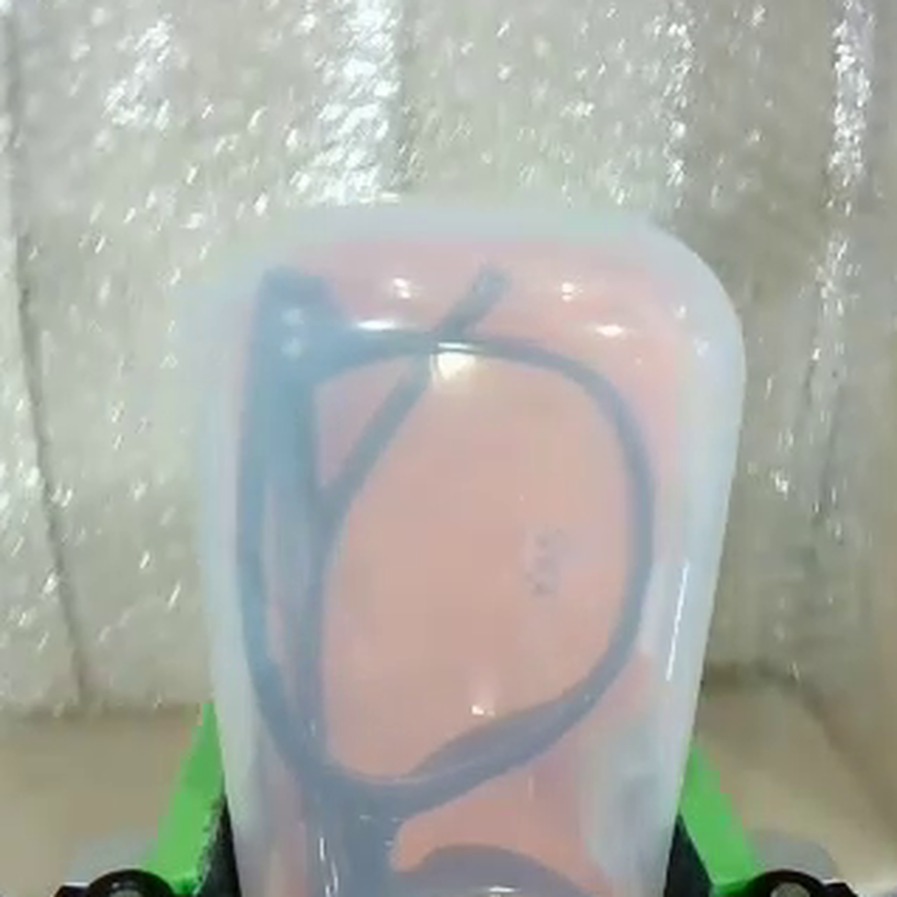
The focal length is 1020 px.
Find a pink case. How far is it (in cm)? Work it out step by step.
Pixel: (462, 648)
Edges: (216, 654), (699, 669)
Apparent span = sqrt((699 - 216)^2 + (669 - 654)^2) = 483 px
Actual span ≈ 5.6 cm
Distance = focal length * actual span / apparent span = 1020 * 5.6 / 483 = 11.8 cm
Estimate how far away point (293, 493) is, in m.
0.107
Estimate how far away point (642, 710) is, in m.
0.116
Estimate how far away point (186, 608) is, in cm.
27.3
